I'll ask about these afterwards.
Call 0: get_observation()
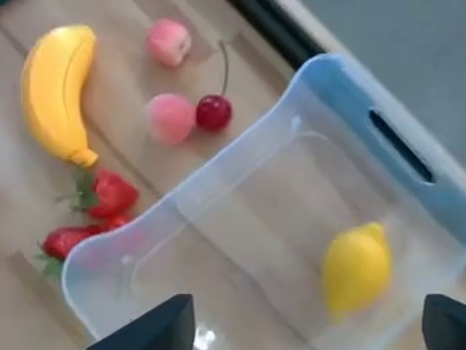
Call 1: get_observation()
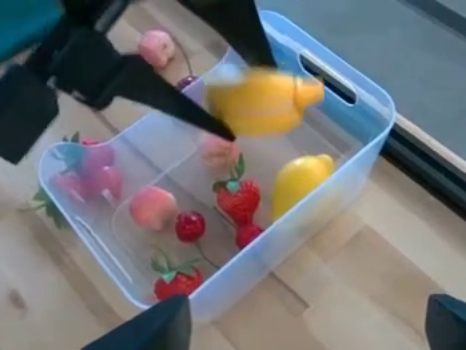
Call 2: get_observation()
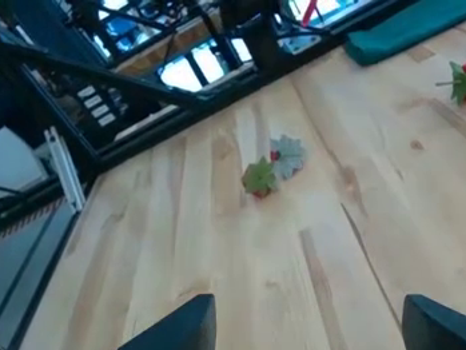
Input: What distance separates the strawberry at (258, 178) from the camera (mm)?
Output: 434 mm
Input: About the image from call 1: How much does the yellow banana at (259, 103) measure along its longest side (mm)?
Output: 60 mm
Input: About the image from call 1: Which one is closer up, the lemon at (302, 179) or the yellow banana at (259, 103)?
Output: the yellow banana
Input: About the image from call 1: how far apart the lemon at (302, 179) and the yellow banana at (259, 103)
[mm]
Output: 80 mm
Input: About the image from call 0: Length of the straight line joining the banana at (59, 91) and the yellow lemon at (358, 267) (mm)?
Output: 218 mm
